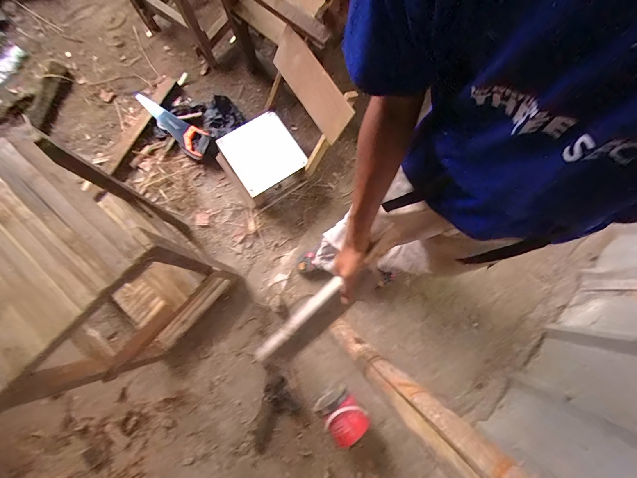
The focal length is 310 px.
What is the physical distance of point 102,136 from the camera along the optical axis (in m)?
1.475

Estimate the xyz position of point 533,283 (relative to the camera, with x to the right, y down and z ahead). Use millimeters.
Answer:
(923, 189, 1315)

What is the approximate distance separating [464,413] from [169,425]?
1.162 m

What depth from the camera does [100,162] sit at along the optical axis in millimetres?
1422

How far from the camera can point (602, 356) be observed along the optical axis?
100.3 cm

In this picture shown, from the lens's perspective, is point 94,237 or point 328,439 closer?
point 94,237

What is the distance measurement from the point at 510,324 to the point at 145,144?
5.959 feet

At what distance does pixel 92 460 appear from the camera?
3.852 ft

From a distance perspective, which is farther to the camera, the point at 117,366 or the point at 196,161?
the point at 196,161

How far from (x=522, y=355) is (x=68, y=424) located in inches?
72.58

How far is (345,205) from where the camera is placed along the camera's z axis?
1393 millimetres

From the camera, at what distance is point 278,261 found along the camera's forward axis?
136.9 cm

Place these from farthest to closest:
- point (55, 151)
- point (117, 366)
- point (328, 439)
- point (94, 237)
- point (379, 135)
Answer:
point (328, 439), point (117, 366), point (55, 151), point (94, 237), point (379, 135)

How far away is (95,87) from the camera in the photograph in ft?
4.995

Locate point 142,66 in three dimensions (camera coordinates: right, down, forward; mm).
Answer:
(-880, -862, 1530)

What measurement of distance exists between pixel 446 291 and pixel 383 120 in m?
1.061

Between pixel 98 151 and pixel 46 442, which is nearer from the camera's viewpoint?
pixel 46 442

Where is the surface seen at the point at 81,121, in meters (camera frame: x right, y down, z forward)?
(-1.142, -0.567, 1.480)

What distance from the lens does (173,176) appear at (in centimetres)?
143.0

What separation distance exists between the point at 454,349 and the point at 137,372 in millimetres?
1306

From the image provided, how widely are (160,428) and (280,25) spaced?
5.852ft

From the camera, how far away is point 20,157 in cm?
64.0

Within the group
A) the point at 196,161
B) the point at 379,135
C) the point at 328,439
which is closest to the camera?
the point at 379,135
